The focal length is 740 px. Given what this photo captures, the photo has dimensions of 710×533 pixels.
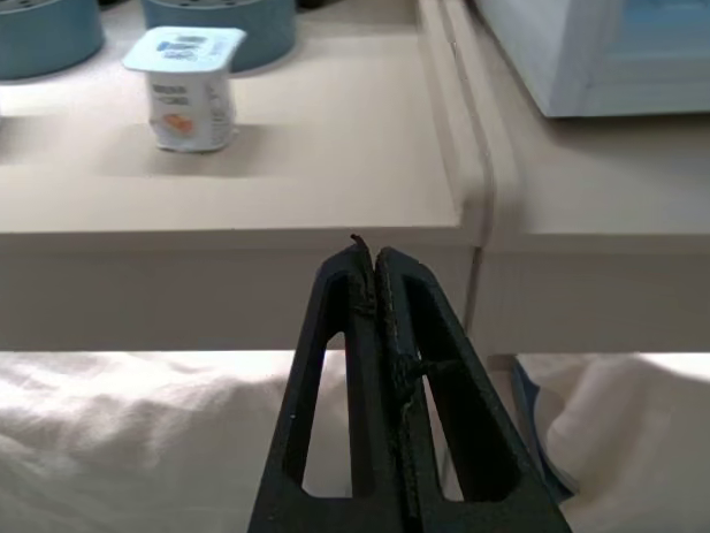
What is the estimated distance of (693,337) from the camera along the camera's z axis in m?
0.478

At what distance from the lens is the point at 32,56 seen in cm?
56.1

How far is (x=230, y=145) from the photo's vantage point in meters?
0.488

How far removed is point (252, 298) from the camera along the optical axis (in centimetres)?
45.0

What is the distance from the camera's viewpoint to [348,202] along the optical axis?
43.7 cm

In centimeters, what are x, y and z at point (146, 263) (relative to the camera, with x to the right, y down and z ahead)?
(-12.0, -0.2, 42.9)

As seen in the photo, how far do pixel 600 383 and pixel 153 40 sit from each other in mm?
502

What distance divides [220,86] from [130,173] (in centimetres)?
7.6

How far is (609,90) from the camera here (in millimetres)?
478

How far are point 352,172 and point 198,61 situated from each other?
111 mm

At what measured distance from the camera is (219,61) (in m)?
0.445

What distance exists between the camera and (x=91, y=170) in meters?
0.463

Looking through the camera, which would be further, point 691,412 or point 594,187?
point 691,412

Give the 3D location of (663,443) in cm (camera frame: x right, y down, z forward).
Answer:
(28.6, 16.6, 70.9)

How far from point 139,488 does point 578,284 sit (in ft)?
1.578

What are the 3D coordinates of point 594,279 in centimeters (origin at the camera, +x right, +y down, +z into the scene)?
(13.7, 0.8, 44.3)

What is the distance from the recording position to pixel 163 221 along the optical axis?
423 mm

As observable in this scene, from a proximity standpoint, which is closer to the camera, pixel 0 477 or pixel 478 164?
pixel 478 164

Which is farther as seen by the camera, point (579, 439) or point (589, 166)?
point (579, 439)

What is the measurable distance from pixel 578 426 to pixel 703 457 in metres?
0.115

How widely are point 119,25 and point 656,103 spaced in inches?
16.89
